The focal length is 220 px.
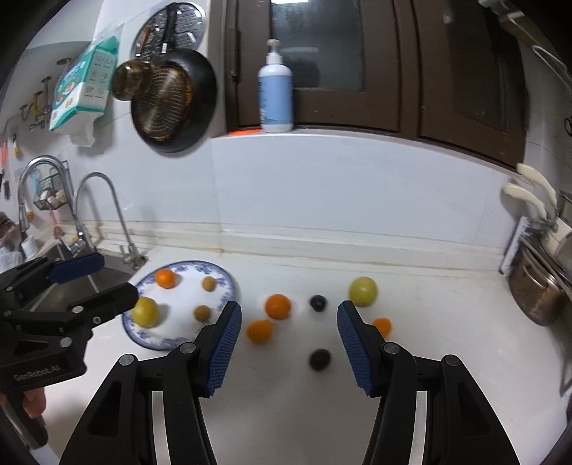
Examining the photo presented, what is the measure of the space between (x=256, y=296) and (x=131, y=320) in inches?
8.99

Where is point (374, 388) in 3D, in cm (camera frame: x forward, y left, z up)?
(6.2, -3.1, -5.0)

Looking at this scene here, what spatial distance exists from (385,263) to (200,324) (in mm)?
364

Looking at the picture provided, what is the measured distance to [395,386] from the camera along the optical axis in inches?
2.18

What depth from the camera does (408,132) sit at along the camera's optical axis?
34.9cm

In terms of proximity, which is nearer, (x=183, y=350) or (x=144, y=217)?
(x=183, y=350)

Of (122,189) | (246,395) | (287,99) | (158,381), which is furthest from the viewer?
(122,189)

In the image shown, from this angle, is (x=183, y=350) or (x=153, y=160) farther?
(x=153, y=160)

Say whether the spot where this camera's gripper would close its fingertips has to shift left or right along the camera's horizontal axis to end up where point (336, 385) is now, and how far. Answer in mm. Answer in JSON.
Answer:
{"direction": "right", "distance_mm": 58}

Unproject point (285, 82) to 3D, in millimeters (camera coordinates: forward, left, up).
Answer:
(304, 6, 281)

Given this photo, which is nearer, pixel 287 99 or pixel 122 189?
pixel 287 99

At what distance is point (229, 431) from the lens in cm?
17.4

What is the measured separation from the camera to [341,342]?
28.2cm

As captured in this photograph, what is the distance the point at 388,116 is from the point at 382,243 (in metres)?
0.26

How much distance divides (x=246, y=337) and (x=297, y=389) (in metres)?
0.11

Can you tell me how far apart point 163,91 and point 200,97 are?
0.08 meters

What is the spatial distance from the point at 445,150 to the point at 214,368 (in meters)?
0.48

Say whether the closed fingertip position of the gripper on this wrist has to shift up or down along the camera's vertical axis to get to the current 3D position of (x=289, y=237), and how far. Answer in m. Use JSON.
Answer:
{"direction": "up", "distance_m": 0.055}

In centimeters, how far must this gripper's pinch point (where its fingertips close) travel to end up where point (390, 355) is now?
7.0

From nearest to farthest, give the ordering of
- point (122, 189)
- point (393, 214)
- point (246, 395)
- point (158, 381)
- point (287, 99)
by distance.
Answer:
point (158, 381) < point (246, 395) < point (287, 99) < point (393, 214) < point (122, 189)

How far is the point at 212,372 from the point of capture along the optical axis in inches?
2.73

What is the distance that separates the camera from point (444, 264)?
1.301ft

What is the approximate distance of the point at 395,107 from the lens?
33.1 centimetres

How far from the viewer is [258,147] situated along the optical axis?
0.36 meters

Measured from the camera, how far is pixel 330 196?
1.287ft

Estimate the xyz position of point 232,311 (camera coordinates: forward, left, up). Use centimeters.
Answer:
(10.8, 2.9, -3.4)

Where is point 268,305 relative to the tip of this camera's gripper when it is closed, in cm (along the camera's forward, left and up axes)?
(18.6, 3.0, -4.9)
